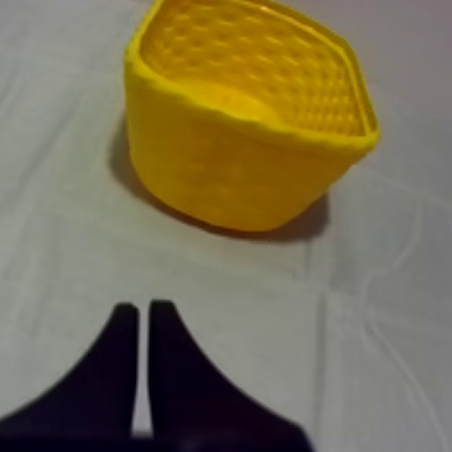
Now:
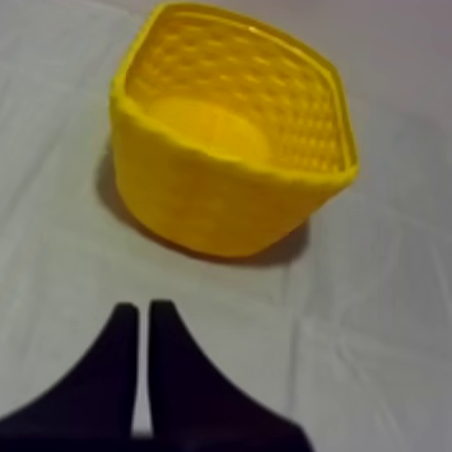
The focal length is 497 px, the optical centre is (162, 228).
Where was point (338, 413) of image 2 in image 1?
[369, 391]
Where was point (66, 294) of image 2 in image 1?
[80, 269]
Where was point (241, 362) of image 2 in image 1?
[266, 338]
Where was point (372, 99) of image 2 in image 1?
[383, 85]
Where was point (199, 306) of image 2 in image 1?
[220, 281]
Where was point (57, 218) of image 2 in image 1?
[70, 193]
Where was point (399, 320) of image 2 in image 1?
[424, 297]
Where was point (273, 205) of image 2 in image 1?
[295, 170]
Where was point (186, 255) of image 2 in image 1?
[205, 230]
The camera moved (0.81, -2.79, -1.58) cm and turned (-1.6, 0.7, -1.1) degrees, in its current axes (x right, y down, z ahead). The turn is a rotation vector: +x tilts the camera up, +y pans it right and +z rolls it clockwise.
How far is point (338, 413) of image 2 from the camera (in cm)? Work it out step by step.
In image 1: (369, 391)
Lens distortion: too large to triangulate
Depth by eye ≈ 31.9 cm
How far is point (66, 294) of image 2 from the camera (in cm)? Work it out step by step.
In image 1: (80, 269)
Lens distortion: small
Corrected for the turn = (80, 269) rotated by (1.6, -0.7, 1.1) degrees = (73, 253)
Parallax in y = 253 - 294 = -41 px
Pixels from centre = 253 - 228 = 25 px
Depth = (focal length × move down - pixels from centre × move ahead) / parallax = (497 × (-2.79) - 25 × (-1.58)) / (-41) = (-1386.63 - (-39.5)) / (-41) = -1347.13 / (-41) = 32.9 cm
